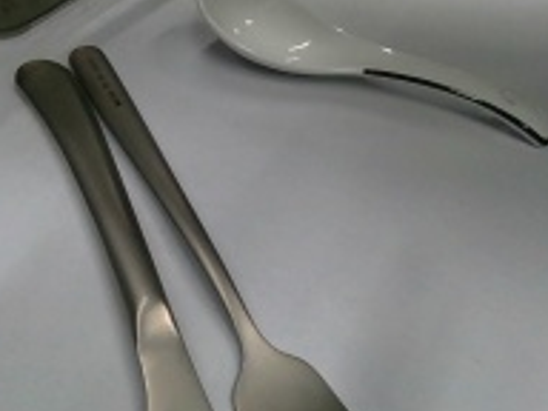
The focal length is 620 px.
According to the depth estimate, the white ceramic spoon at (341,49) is 224 mm from the camera.
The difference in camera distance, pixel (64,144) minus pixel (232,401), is 40 mm.
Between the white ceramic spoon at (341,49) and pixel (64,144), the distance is 104 mm.
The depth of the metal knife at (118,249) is 161 mm.
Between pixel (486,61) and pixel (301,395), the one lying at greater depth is pixel (486,61).
